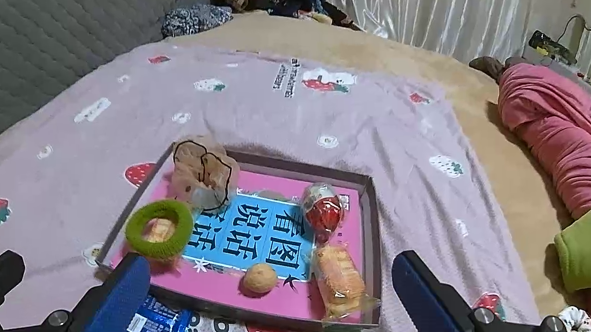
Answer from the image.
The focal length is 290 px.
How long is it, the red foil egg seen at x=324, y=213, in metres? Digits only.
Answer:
0.067
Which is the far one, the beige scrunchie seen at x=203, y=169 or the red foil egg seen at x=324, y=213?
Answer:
beige scrunchie
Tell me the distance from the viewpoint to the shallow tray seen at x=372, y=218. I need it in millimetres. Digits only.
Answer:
361
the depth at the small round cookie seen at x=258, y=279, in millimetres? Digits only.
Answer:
276
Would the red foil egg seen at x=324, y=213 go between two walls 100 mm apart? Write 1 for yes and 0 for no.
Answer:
1
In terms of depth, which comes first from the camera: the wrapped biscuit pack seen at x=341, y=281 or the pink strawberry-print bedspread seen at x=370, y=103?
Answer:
wrapped biscuit pack
